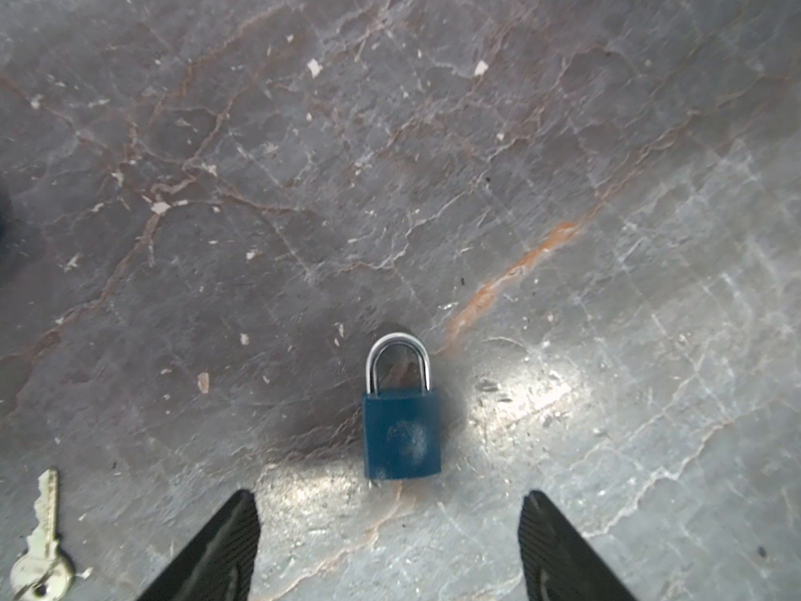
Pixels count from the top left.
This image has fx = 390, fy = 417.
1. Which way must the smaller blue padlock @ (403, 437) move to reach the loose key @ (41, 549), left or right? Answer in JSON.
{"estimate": "left"}
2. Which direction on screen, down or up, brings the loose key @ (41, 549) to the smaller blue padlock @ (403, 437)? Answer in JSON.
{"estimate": "up"}
